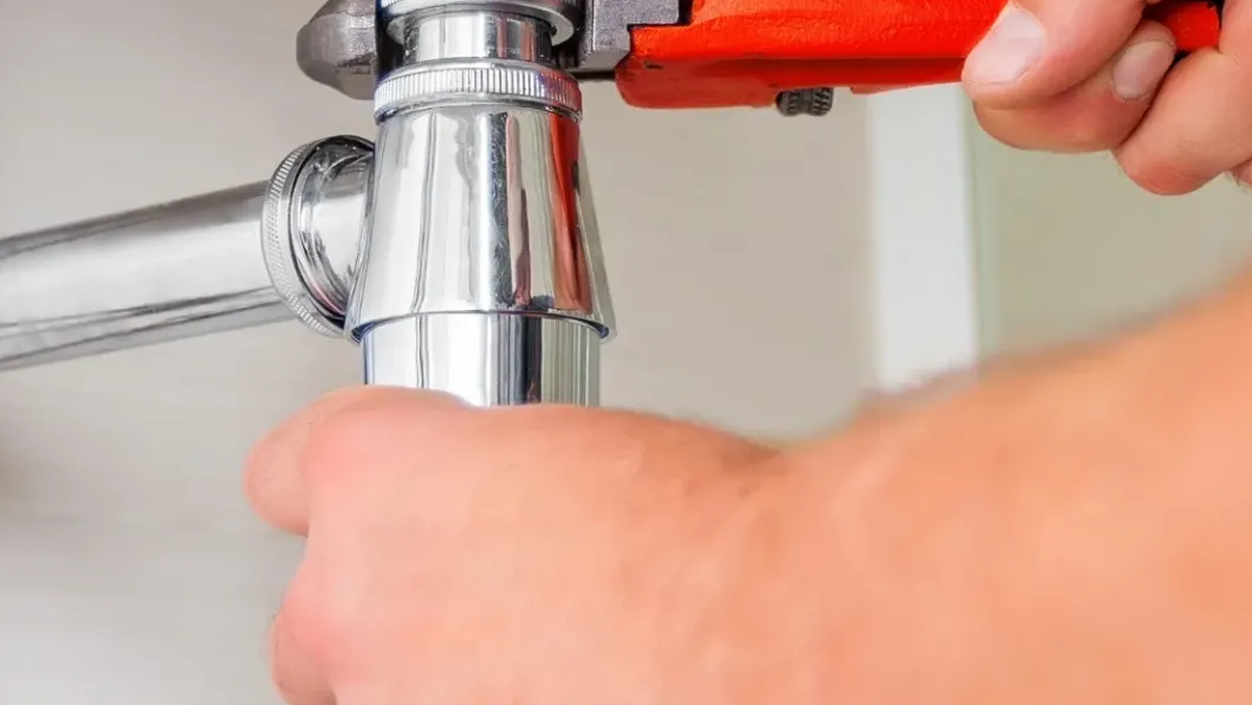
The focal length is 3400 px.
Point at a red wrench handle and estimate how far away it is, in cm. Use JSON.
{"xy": [822, 33], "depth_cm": 61.0}
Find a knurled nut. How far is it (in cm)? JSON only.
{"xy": [474, 85], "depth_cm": 59.7}
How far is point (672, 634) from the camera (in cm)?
45.6
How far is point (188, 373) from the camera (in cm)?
84.5
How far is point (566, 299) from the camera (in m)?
0.58
